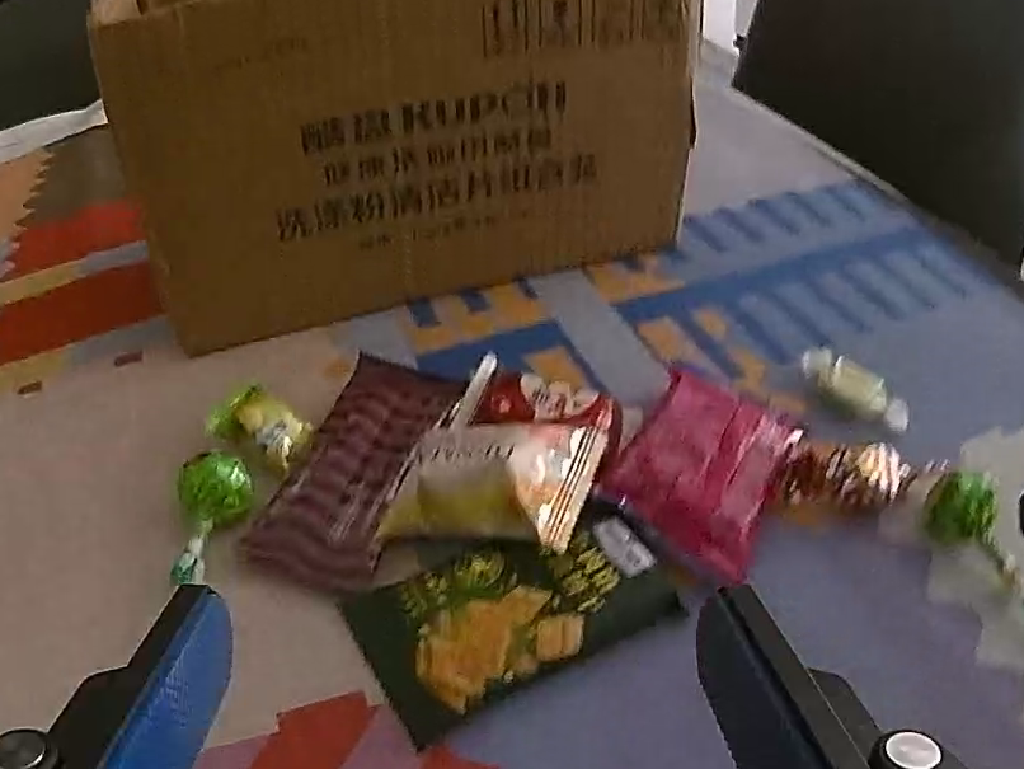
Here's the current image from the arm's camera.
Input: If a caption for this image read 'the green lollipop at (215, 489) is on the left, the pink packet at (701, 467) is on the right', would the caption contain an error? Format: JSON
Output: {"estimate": "no"}
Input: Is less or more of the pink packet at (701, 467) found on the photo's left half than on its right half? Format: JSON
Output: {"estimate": "less"}
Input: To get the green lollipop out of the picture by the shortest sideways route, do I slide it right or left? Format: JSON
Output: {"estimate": "left"}
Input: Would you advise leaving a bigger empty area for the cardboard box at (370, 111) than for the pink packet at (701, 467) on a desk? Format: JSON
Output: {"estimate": "yes"}
